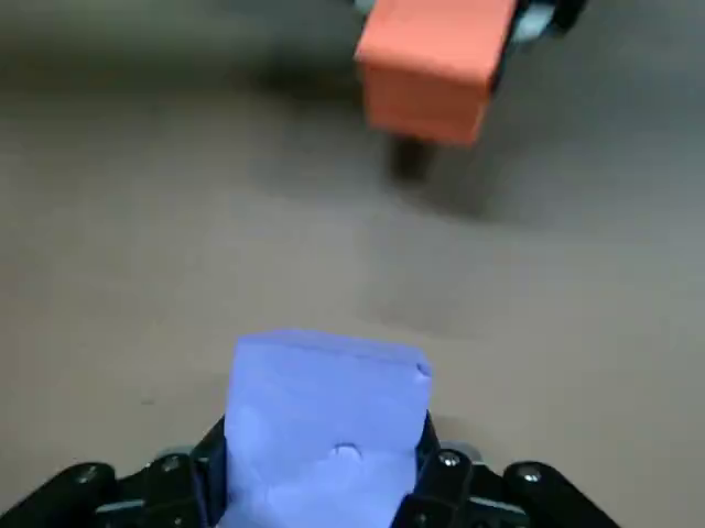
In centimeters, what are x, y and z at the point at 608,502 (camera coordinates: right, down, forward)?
(14.1, 13.1, 23.4)

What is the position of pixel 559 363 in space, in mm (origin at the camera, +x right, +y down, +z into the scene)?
(120, 57, 248)

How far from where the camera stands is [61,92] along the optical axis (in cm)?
33.4

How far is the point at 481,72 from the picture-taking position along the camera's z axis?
6.23 inches

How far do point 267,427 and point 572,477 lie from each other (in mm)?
198

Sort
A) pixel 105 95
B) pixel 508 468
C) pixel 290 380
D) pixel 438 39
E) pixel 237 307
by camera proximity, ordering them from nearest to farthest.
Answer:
pixel 508 468
pixel 290 380
pixel 438 39
pixel 237 307
pixel 105 95

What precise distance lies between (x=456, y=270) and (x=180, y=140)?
218 millimetres

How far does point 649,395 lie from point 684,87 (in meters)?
0.188

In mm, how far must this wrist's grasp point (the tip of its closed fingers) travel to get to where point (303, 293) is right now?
131

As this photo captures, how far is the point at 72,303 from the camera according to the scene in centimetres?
30.6

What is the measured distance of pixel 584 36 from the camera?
0.274 m

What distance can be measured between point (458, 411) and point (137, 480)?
7.56 inches

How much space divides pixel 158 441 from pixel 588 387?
0.271 m

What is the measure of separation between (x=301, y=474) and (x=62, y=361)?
0.258 meters

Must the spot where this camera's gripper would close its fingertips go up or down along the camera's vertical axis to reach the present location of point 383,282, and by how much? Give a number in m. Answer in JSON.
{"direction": "up", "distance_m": 0.044}

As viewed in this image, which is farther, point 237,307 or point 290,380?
point 237,307

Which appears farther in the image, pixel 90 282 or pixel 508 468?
pixel 90 282

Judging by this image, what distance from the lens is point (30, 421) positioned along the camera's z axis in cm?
29.7

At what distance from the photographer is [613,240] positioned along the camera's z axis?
254 mm

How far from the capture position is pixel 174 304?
0.961 feet

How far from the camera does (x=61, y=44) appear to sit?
0.341 m

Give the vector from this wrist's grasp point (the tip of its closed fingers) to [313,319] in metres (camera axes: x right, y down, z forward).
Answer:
(-0.018, -0.020, 0.120)

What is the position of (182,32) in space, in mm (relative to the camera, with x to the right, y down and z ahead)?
(-131, -179, 324)

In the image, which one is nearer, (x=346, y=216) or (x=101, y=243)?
(x=346, y=216)

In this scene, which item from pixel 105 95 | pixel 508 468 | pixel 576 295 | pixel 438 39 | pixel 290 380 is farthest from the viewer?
pixel 105 95

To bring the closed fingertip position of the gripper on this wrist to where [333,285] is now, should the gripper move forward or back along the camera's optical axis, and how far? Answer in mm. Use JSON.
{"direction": "forward", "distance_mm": 121}

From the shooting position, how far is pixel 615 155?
260 millimetres
